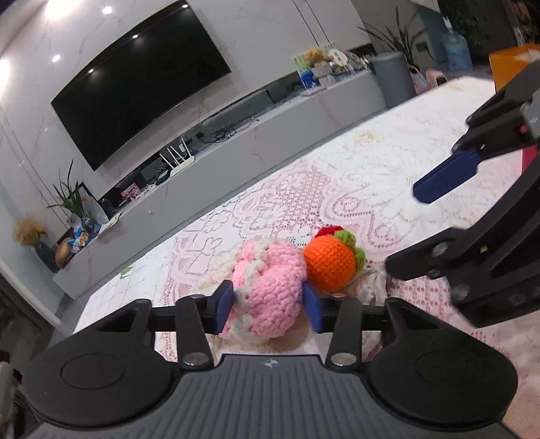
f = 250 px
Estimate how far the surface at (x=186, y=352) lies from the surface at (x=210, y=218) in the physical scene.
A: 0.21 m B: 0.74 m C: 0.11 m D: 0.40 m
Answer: D
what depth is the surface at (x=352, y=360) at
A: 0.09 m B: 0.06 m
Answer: B
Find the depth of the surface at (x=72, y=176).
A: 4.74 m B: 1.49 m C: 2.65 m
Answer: B
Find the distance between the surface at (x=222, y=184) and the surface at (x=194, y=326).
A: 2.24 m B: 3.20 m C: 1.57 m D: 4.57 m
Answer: C
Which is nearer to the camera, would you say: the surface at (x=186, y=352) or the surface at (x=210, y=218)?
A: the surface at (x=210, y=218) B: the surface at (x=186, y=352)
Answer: B
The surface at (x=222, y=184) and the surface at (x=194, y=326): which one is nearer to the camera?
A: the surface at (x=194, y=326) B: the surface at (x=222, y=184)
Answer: A
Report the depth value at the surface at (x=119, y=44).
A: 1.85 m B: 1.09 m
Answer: B
